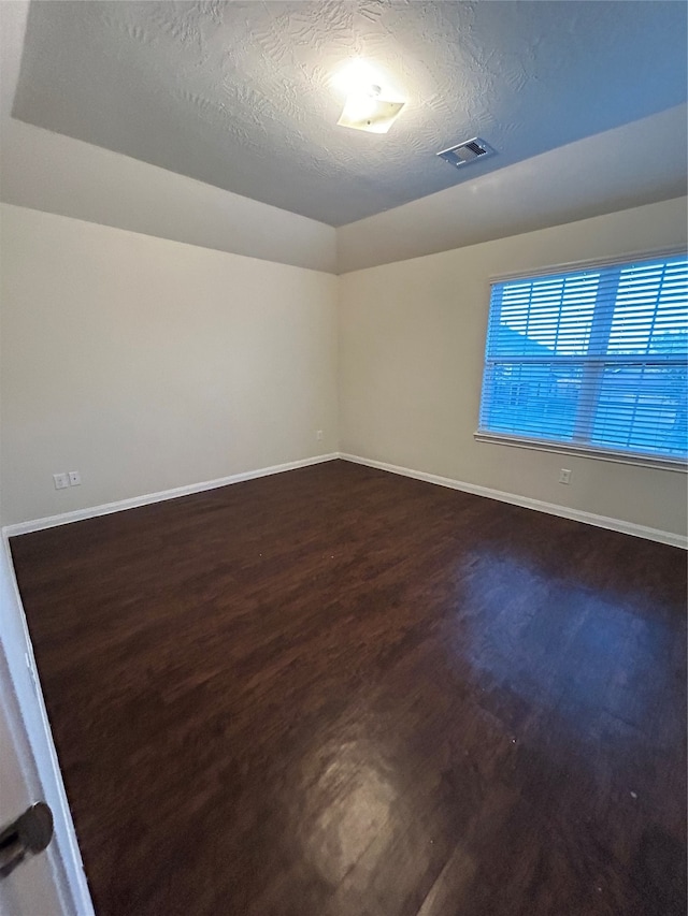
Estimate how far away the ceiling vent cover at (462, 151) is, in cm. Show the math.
Endpoints: (443, 160), (487, 142)
Real size ≈ 30.3 cm
Size in the image = √((487 − 443)² + (160 − 142)²) = 48 px
Focal length ≈ 380 px
Depth = focal length × real size / size in the image = 380 × 30.3 / 48 = 239.9 cm
